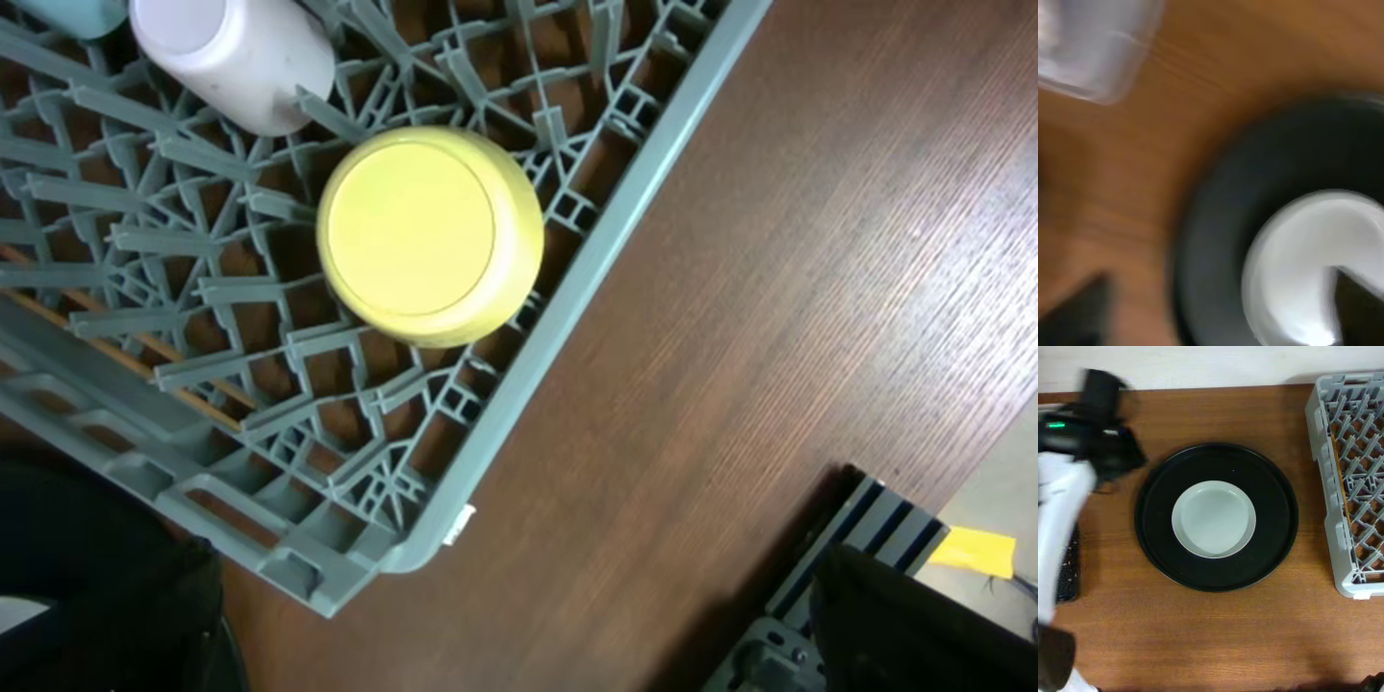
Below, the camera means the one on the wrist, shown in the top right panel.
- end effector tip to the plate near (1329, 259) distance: 277 mm
